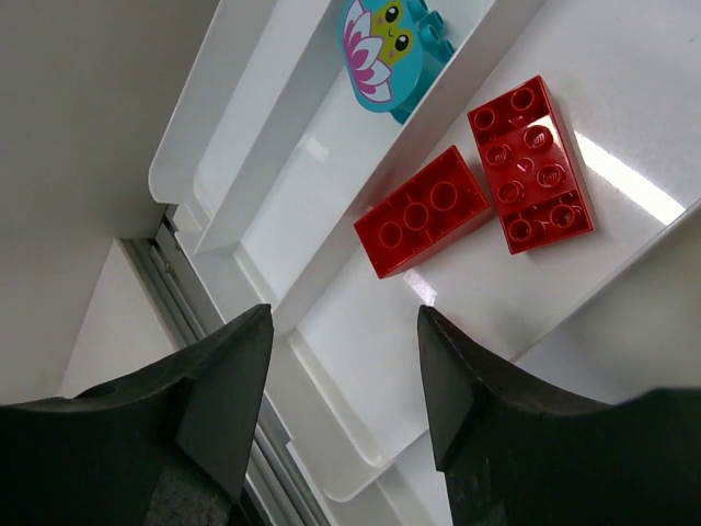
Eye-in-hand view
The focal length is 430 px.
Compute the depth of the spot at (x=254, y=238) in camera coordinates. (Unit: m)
0.298
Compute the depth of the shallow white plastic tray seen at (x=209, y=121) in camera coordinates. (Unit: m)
0.314
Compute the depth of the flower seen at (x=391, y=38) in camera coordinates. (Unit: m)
0.188
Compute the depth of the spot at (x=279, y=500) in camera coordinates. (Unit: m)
0.307
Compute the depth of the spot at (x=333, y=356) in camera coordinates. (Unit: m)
0.258
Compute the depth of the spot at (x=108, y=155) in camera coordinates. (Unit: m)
0.358
